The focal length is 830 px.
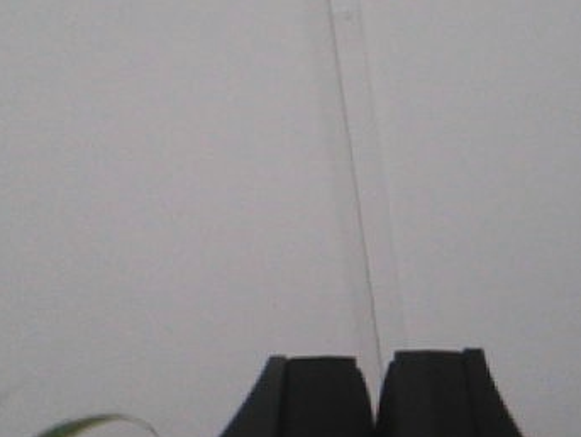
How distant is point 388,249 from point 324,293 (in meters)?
0.073

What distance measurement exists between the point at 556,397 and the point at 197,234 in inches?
14.94

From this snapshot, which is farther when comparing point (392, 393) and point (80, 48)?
point (80, 48)

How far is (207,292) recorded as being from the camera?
777 millimetres

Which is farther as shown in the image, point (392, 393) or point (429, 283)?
point (429, 283)

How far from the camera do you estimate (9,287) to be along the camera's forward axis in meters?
0.773

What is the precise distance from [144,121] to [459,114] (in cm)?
28.6

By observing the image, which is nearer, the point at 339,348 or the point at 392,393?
the point at 392,393

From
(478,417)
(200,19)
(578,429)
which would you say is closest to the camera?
(478,417)

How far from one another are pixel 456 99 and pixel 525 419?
314 mm

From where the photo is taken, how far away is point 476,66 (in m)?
0.756

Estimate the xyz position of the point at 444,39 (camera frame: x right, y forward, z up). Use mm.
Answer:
(142, 754, 164)

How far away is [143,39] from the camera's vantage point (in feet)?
2.466

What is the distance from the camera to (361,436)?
0.321ft

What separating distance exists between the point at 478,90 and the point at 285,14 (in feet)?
0.623

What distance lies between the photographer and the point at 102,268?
0.773m

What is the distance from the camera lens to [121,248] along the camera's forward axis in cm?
77.1

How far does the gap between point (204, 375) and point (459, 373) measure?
0.699 metres

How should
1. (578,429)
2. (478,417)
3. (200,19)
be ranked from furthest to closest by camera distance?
(578,429), (200,19), (478,417)

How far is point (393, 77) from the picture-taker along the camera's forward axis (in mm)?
757

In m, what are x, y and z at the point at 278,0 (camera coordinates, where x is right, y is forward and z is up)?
(-0.010, 0.749, 0.195)

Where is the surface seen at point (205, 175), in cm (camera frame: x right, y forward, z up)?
(-7.5, 76.4, 3.9)

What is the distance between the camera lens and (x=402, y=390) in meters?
0.100
